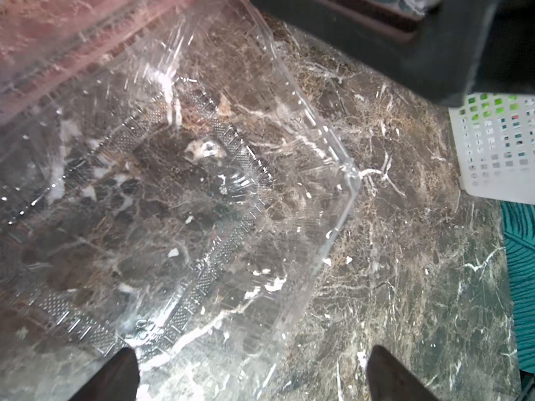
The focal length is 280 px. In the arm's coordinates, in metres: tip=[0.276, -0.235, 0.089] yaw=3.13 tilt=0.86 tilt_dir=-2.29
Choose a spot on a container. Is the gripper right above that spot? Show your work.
Container: pixel (112, 199)
Spot straight below the gripper: (168, 318)
Gap right in the image ≈ -0.032 m
Gap up in the image ≈ 0.058 m
Image right, in the arm's axes = (cos(yaw), sin(yaw)) = (cos(3.13), sin(3.13)) = (-1.000, 0.012)
Image up, in the arm's axes = (-sin(yaw), cos(yaw)) = (-0.012, -1.000)
Move = gap right × image right + gap up × image up = -0.032 × (-1.000, 0.012) + 0.058 × (-0.012, -1.000) = (0.031, -0.058) m
New position = tip + move = (0.276, -0.235) + (0.031, -0.058) = (0.307, -0.293) m
Length of the move = √(0.031² + (-0.058)²) = 0.066 m
Lined up (within 0.02 m)? 0.066 ≥ 0.02, so no
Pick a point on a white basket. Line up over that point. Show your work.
White basket: pixel (523, 159)
Spot straight below the gripper: (168, 318)
Gap right in the image ≈ 0.392 m
Gap up in the image ≈ 0.131 m
Image right, in the arm's axes = (cos(yaw), sin(yaw)) = (cos(3.13), sin(3.13)) = (-1.000, 0.012)
Image up, in the arm's axes = (-sin(yaw), cos(yaw)) = (-0.012, -1.000)
Move = gap right × image right + gap up × image up = 0.392 × (-1.000, 0.012) + 0.131 × (-0.012, -1.000) = (-0.394, -0.126) m
New position = tip + move = (0.276, -0.235) + (-0.394, -0.126) = (-0.118, -0.361) m
Length of the move = √((-0.394)² + (-0.126)²) = 0.414 m
Lined up to begin with (within 0.02 m)? 0.414 ≥ 0.02, so no
